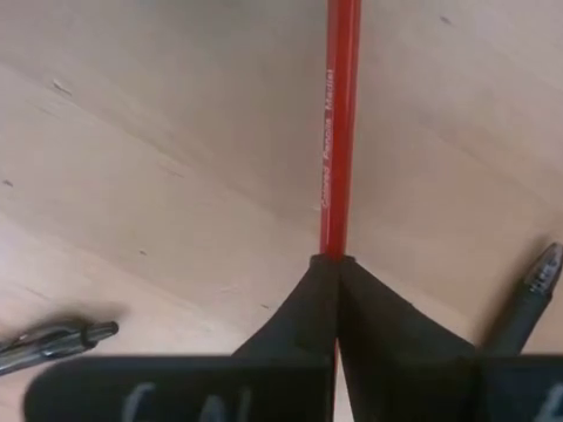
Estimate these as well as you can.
ok so the spot at pixel [99, 74] and the spot at pixel [216, 337], which one is further away from the camera in this shot The spot at pixel [216, 337]
ok so the spot at pixel [275, 321] and the spot at pixel [277, 202], which one is further away from the camera in this shot The spot at pixel [277, 202]
ok so the spot at pixel [33, 70] and the spot at pixel [324, 277], which one is further away from the camera in this shot The spot at pixel [33, 70]
